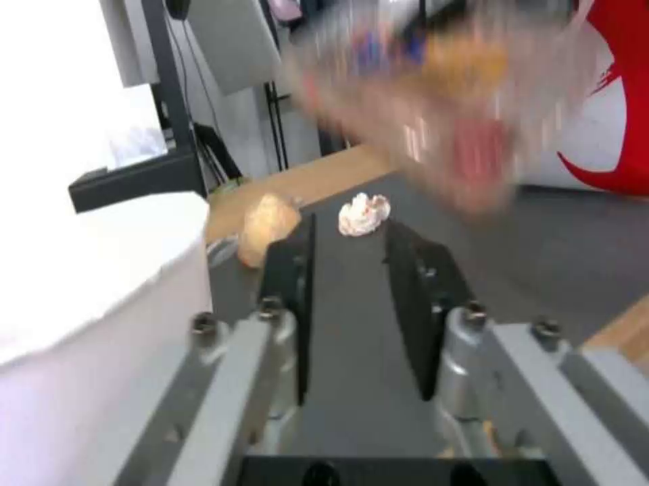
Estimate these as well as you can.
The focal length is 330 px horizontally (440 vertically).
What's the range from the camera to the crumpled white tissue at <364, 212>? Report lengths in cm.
About 40.1 centimetres from the camera.
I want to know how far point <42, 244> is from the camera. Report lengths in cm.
Roughly 30.8 centimetres.
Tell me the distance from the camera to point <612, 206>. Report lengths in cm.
33.9 centimetres, roughly.
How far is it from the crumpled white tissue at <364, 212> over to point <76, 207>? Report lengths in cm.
roughly 47.3 centimetres
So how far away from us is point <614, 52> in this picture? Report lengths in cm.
Estimated at 29.6 centimetres.
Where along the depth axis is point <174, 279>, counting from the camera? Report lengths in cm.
Maybe 20.2 centimetres.
